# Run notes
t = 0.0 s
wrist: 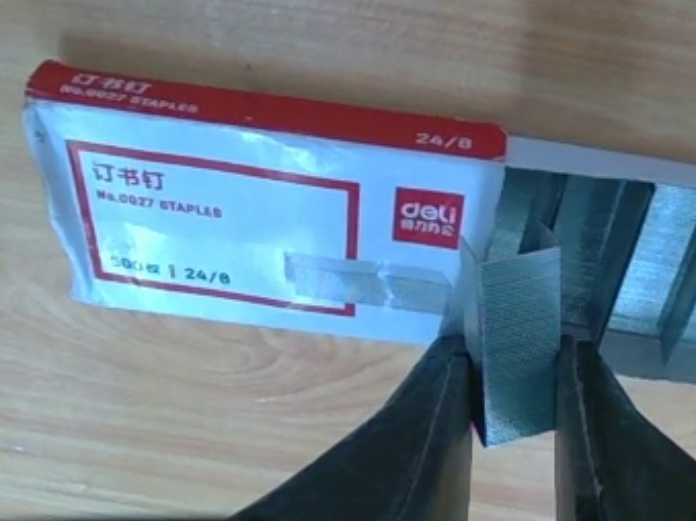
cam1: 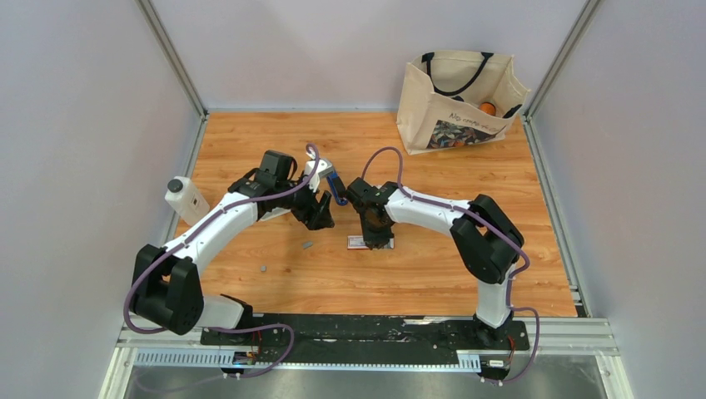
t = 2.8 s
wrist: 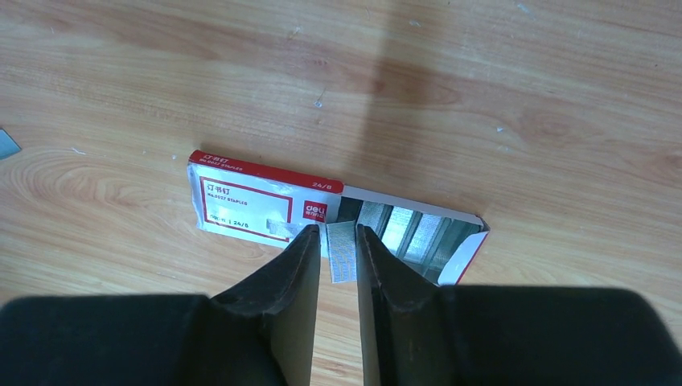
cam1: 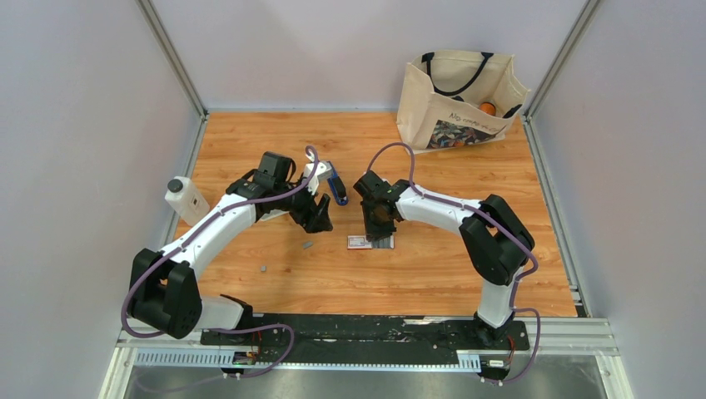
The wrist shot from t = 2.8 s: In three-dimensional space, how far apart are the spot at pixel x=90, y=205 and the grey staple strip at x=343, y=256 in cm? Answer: 14.6
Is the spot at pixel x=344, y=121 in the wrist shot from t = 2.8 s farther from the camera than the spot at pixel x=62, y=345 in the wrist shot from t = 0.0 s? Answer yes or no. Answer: no
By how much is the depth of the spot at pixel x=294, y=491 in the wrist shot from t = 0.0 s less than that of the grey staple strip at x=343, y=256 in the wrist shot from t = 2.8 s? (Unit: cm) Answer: 7.0
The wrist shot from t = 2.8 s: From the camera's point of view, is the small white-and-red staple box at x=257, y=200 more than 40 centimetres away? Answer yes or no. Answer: no
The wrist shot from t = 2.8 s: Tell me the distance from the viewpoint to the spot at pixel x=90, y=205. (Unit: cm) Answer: 19.0
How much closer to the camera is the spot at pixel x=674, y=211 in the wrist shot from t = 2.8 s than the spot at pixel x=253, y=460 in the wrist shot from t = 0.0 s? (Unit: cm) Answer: 6.1
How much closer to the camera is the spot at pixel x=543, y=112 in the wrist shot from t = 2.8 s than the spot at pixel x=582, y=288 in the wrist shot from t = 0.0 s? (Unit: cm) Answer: 2.0
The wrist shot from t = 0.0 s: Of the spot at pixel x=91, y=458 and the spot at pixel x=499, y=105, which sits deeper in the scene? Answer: spot at pixel x=91, y=458
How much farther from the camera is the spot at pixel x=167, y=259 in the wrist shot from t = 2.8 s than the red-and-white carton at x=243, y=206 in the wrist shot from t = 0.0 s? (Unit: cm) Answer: 7.1
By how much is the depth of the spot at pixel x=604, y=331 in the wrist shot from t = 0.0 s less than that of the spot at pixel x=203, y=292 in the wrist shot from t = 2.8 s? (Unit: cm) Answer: 7.0
